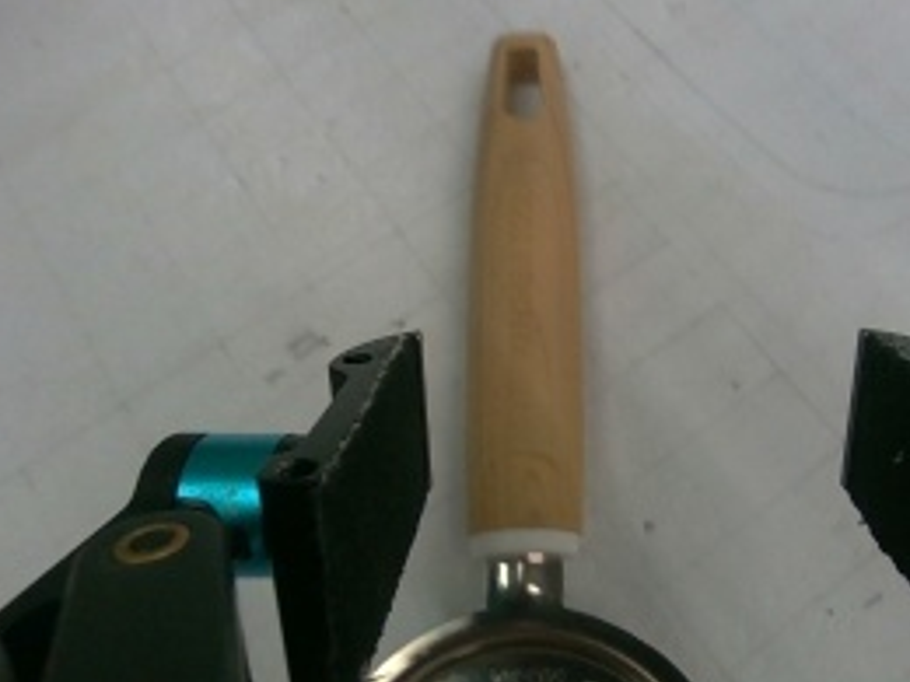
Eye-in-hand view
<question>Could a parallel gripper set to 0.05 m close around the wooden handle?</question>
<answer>yep</answer>
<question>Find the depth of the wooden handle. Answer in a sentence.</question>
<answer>Relative to the camera, the wooden handle sits at a depth of 0.150 m.</answer>
